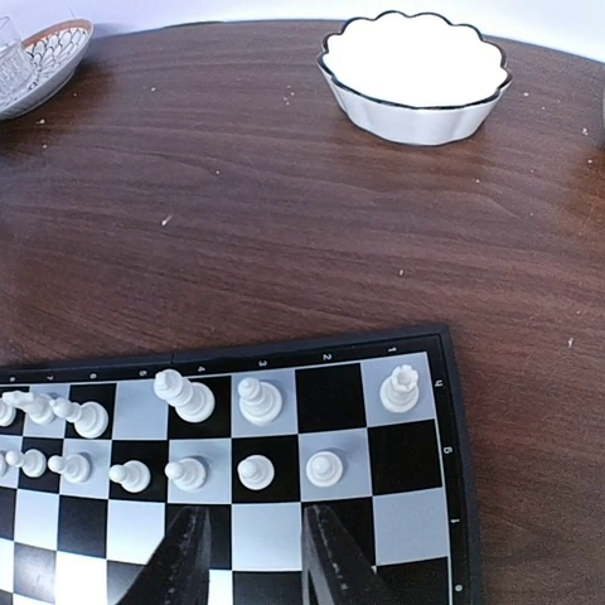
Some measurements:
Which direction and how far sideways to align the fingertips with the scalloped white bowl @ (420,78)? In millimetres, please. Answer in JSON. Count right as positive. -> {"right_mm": 135}
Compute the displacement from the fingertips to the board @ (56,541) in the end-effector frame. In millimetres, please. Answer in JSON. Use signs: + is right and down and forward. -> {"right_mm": -103, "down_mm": 104, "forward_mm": 56}
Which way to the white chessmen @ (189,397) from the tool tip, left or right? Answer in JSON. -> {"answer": "left"}
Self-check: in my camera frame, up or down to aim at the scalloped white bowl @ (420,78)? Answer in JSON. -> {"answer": "up"}
